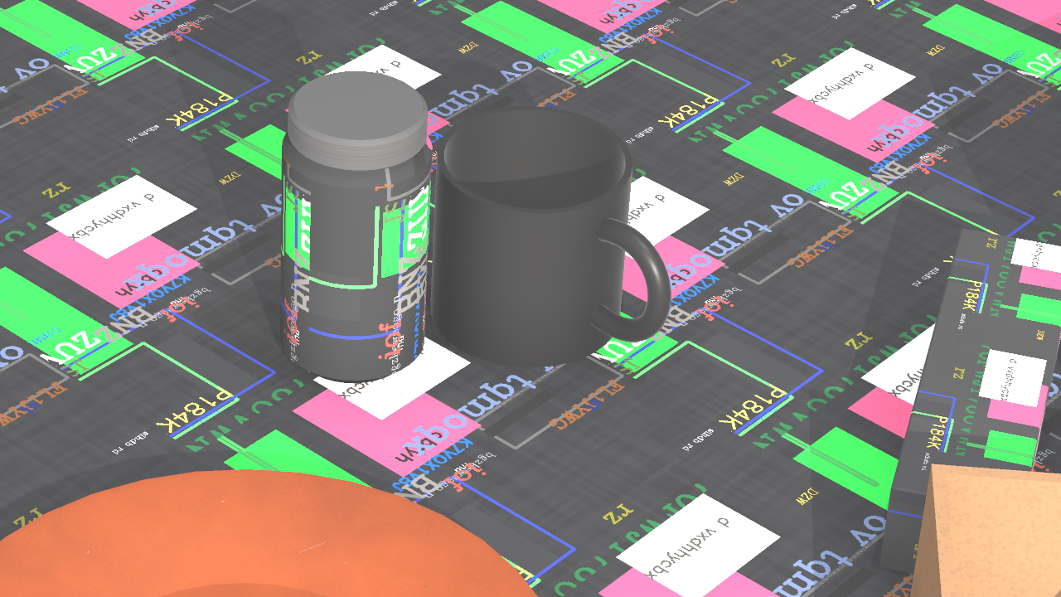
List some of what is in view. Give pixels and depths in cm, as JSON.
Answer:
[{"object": "jar", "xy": [355, 226], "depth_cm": 127.2}, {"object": "box", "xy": [979, 376], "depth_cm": 128.3}]

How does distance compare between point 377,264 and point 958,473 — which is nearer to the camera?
point 958,473

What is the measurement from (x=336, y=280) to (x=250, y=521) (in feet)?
0.38

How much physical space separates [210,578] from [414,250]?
168 millimetres

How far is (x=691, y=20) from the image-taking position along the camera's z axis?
1583mm

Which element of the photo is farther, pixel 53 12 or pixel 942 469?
pixel 53 12

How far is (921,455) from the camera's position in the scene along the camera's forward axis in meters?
1.24

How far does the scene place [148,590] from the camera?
120.4 centimetres

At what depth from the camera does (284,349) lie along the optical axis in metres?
1.33

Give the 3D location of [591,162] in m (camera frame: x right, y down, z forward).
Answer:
(0.026, -0.058, 1.363)

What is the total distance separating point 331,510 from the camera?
4.044ft

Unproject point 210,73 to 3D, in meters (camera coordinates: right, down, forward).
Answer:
(-0.153, -0.107, 1.518)

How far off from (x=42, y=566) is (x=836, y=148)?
47.3cm

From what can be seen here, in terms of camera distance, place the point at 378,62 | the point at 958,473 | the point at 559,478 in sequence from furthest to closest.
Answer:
the point at 378,62, the point at 559,478, the point at 958,473

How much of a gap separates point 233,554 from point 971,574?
0.28 metres

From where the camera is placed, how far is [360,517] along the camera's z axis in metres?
1.23

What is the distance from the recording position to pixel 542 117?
1.36m

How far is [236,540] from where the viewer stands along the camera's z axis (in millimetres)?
1223
